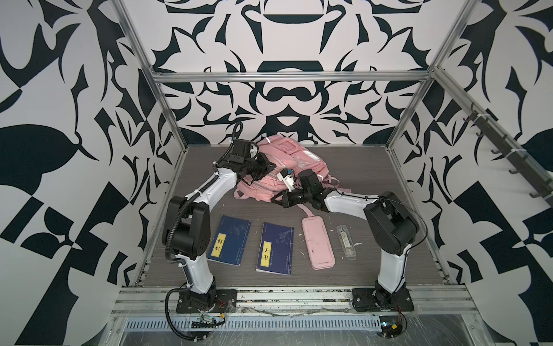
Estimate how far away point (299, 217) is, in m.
0.960
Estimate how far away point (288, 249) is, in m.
0.866
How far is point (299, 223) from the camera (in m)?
0.935
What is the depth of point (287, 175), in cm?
85.0
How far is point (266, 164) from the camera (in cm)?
80.4
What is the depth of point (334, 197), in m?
0.681
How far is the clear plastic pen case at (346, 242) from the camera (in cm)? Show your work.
Actual size ≈ 15.0 cm
Edge pixels: (340, 223), (353, 260)
Size in the image = √((353 − 340)² + (260 − 223)²) = 39 px
Focal length ≈ 220 px
Depth = focal length × actual size / size in the image = 220 × 15.0 / 39 = 84.6 cm
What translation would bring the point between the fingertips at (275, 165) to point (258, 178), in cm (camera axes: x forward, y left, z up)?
-6.4, 6.6, -5.0
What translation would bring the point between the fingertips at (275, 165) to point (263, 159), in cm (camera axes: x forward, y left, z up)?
-9.7, 4.3, 2.1
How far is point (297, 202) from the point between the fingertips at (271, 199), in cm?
12.6
